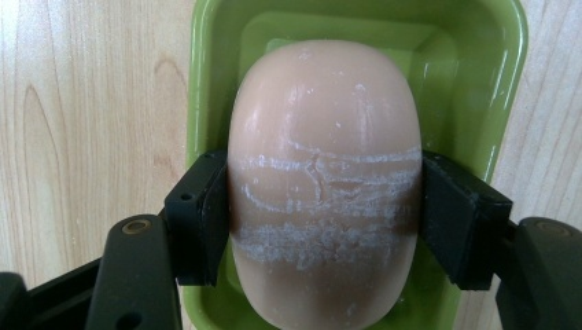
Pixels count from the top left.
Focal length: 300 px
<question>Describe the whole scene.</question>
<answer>Two black gripper fingers are on either side of a smooth, rounded, peach-colored object that looks like a bar of soap, with whitish streaks across its surface. Below it is a green rectangular dish with rounded corners. The dish rests on a light surface with a wood grain pattern.</answer>
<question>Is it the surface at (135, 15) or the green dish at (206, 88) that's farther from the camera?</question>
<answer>The surface at (135, 15)</answer>
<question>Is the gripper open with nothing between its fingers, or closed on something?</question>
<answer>Closed on something</answer>
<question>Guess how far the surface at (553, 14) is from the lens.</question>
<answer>10.3 cm</answer>
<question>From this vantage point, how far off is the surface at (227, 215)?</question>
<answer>7.9 cm</answer>
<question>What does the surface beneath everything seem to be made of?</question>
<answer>Light wood or wood-look laminate</answer>
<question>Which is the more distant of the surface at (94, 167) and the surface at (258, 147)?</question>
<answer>The surface at (94, 167)</answer>
